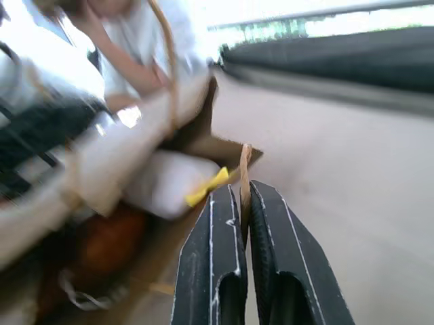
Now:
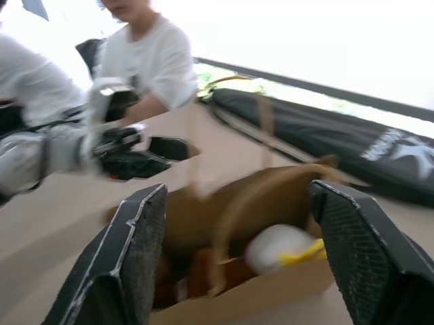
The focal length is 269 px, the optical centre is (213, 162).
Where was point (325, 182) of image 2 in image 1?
on the gripper
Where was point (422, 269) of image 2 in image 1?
on the gripper
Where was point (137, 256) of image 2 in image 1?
on the gripper
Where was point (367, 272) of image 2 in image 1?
on the gripper
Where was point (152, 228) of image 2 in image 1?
on the gripper
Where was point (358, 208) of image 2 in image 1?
on the gripper
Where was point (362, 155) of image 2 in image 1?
out of view
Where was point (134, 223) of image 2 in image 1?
on the gripper
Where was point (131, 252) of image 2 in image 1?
on the gripper
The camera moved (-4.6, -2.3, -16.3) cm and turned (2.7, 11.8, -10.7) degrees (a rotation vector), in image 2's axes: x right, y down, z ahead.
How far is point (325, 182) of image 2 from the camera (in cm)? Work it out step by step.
Same point in image 1: it moves with the camera, so can't triangulate
Depth ~ 9.5 cm
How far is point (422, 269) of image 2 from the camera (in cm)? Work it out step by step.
Same point in image 1: it moves with the camera, so can't triangulate
Depth ~ 5.8 cm
